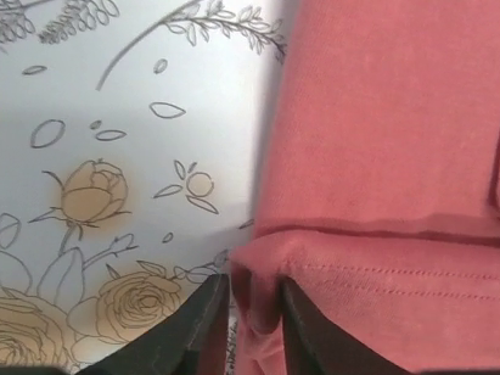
**Question:** Left of the end effector or right of it, where's the fabric at <455, 199>?
**Answer:** right

**Question:** What is the depth gap between the gripper fingertips and the fabric at <455, 199>, along the approach direction only?
**Answer:** approx. 2.3 centimeters

